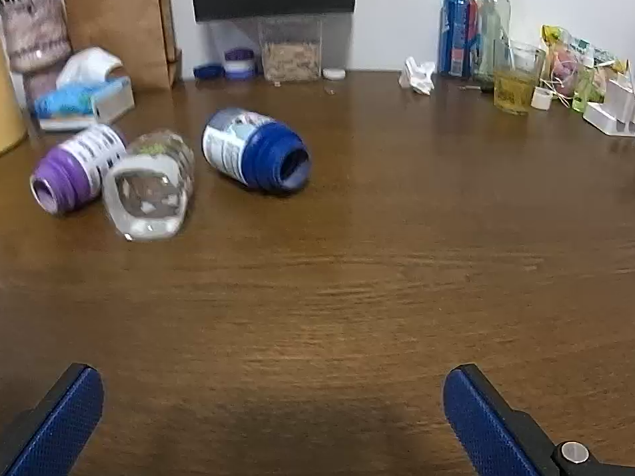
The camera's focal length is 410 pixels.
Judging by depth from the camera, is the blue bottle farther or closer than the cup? closer
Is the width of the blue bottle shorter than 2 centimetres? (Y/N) N
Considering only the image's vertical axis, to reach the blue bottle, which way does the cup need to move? down
